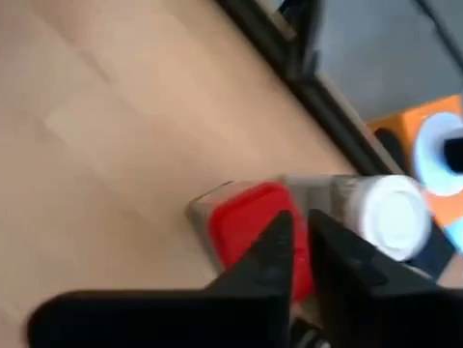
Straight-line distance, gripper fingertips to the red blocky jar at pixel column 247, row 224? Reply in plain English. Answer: roughly 2.2 in
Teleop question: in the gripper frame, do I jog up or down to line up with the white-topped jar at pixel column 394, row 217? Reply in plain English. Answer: You'd move down.
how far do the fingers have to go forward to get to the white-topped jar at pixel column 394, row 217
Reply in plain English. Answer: About 1.8 in, forward only.
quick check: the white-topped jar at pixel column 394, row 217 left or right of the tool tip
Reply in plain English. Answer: Confirmed: right.
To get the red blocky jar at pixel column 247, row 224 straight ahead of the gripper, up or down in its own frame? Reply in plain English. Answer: The gripper should go down.
